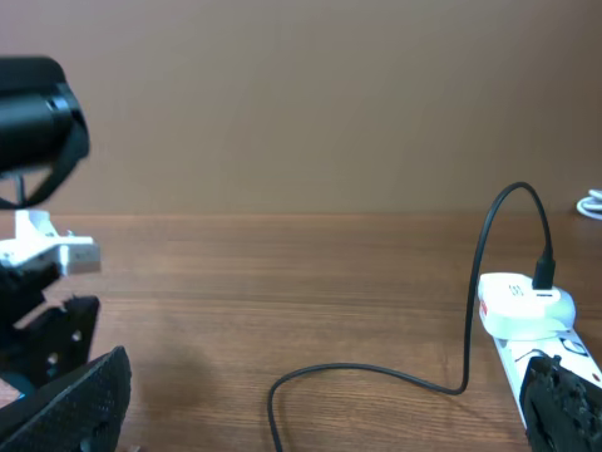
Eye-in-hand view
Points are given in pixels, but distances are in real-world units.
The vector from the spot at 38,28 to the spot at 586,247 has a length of 31.3 inches.
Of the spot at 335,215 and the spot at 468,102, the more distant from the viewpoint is the spot at 335,215.
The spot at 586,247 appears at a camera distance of 19.4 inches.
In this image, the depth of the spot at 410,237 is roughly 21.7 inches.
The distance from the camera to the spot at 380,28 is 20.4 inches.
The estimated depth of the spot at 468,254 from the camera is 19.6 inches.
